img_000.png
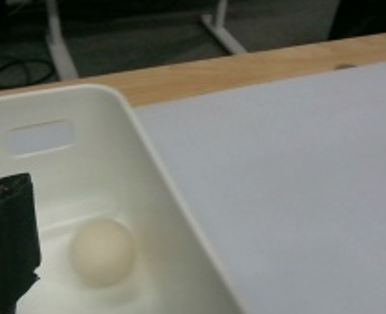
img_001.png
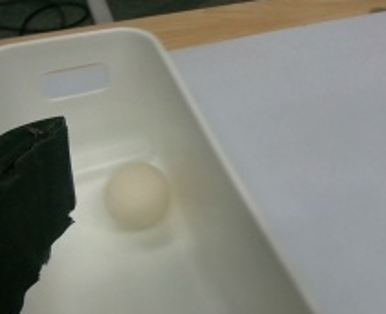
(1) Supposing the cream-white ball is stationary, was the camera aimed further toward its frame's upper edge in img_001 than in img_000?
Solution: no
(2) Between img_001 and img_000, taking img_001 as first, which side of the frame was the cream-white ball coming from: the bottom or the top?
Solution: the top
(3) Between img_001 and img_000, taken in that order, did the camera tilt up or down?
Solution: up
